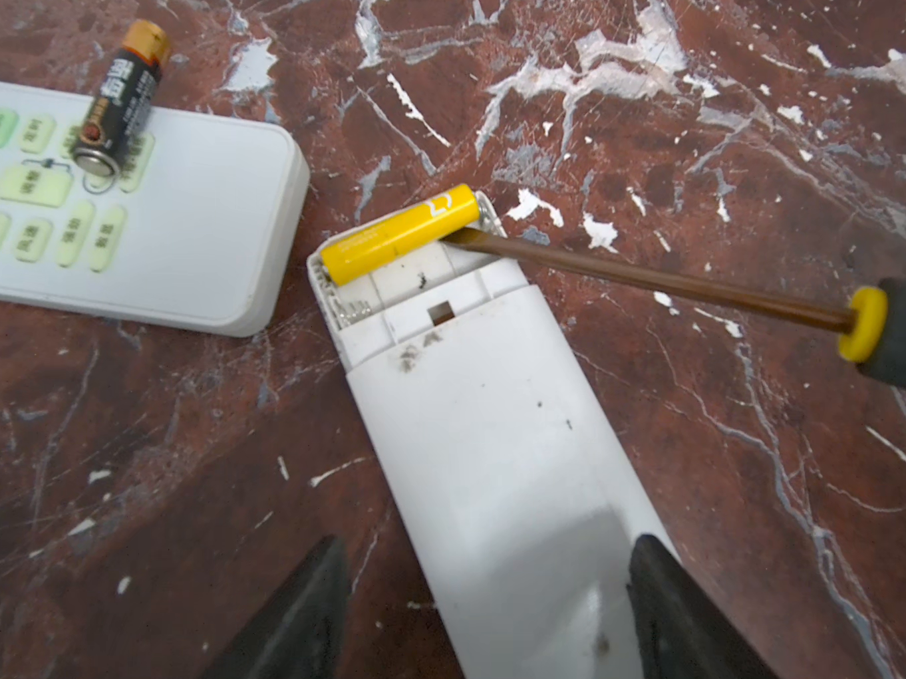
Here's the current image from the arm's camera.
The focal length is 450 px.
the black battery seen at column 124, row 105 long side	43 millimetres.
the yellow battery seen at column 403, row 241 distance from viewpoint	119 millimetres.
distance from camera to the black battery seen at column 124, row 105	112 millimetres.
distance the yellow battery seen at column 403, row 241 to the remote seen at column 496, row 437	53 millimetres.
